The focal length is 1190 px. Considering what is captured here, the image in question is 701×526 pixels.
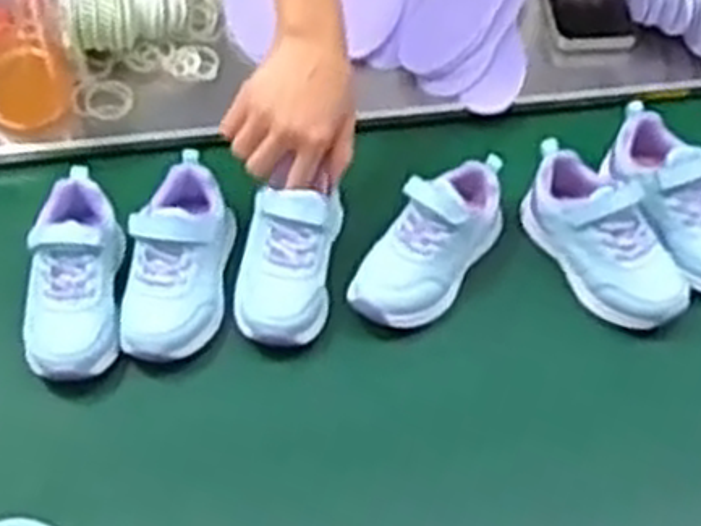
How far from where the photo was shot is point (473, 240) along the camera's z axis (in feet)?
3.10

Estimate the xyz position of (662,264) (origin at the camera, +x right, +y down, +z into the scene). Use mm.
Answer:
(246, 2, 928)

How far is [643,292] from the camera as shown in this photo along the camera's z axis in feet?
3.00

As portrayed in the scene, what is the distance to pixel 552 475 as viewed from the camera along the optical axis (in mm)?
893

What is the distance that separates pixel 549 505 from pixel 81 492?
34.4 cm

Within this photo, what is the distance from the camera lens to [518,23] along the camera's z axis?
1105 millimetres

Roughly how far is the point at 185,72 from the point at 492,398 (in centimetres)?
40.8

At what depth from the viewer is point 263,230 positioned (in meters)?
0.94

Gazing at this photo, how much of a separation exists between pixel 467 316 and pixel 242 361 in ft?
0.61

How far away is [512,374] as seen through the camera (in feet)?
3.10

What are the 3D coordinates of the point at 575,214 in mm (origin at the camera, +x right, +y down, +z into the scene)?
(176, -37, 925)

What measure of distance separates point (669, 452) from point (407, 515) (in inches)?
8.10

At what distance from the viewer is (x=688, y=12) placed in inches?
41.65

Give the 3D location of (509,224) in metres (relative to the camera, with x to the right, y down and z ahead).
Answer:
(0.134, -0.032, 1.001)

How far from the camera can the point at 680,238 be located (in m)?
0.95

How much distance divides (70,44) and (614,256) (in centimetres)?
51.1

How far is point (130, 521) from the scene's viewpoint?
2.761 feet

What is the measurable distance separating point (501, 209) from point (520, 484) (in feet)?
0.78
